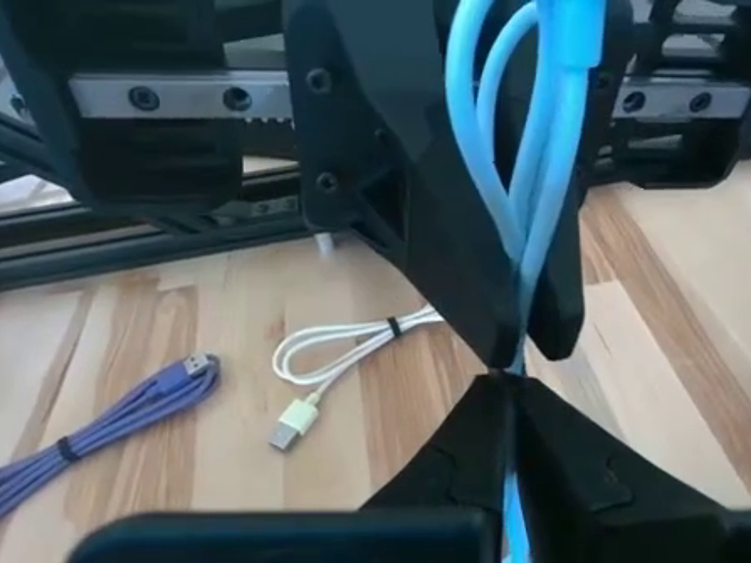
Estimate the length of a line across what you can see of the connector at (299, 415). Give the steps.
Actual span ~ 3.3 cm
Edge pixels: (271, 444), (316, 399)
Apparent span = sqrt((316 - 271)**2 + (444 - 399)**2) = 64 px
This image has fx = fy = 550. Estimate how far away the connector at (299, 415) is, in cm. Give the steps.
Distance = focal length * actual span / apparent span = 550 * 3.3 / 64 = 28.4 cm
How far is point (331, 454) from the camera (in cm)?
29.0
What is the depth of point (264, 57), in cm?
12.2
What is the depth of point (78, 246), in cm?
41.1
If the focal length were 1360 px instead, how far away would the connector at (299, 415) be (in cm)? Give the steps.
Distance = focal length * actual span / apparent span = 1360 * 3.3 / 64 = 70.1 cm
